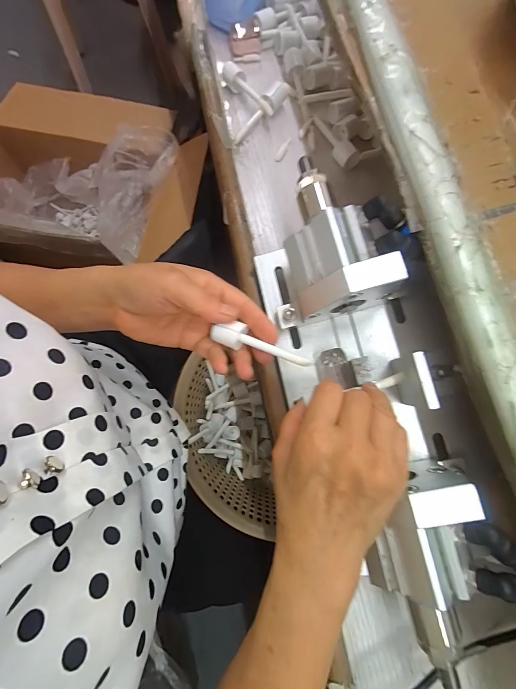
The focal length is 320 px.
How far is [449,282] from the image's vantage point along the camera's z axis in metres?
0.205

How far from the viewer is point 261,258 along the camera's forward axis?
0.979 feet

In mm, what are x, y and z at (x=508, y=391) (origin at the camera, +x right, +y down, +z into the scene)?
(142, 27, 183)

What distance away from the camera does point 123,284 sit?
0.225 metres

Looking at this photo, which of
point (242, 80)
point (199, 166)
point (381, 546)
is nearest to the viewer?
point (381, 546)

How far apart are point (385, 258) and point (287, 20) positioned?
35.5 cm

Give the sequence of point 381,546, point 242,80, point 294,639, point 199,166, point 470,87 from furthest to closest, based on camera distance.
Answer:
1. point 199,166
2. point 242,80
3. point 470,87
4. point 381,546
5. point 294,639

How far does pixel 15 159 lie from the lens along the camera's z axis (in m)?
0.890

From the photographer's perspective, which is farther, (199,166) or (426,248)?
(199,166)

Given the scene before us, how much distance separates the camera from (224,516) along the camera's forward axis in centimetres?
41.3

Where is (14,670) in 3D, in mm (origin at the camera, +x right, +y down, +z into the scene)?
(-104, 139, 137)

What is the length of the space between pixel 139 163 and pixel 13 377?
0.791 meters

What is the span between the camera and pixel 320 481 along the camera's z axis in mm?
181

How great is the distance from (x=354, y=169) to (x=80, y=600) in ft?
1.365

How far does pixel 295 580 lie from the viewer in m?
0.184

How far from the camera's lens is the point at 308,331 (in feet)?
0.930

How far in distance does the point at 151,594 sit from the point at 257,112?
43.6cm

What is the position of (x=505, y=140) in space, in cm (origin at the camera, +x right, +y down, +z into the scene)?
(17.7, -14.5, 23.0)

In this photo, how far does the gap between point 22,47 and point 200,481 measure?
1845mm

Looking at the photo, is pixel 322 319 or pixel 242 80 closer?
pixel 322 319

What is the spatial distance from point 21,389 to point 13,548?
8.4 cm

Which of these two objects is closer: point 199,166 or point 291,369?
point 291,369

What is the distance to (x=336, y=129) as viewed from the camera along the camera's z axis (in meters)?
0.341
